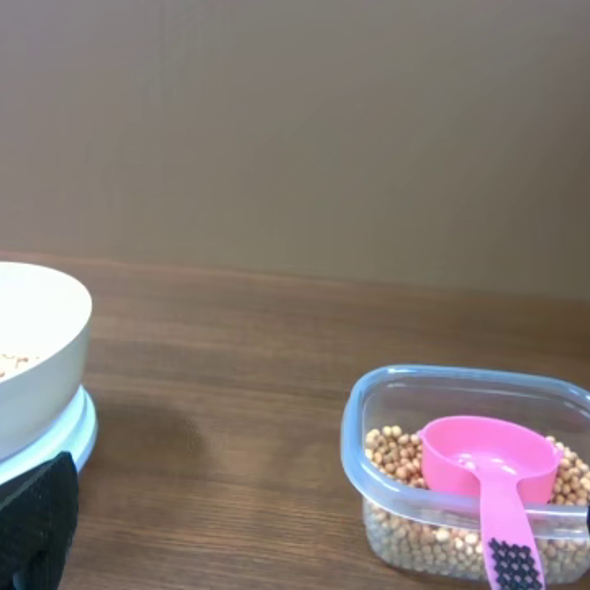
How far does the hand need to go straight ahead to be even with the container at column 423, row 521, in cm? 10.7
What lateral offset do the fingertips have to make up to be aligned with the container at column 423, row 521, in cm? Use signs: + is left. -4.0
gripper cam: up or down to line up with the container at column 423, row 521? down
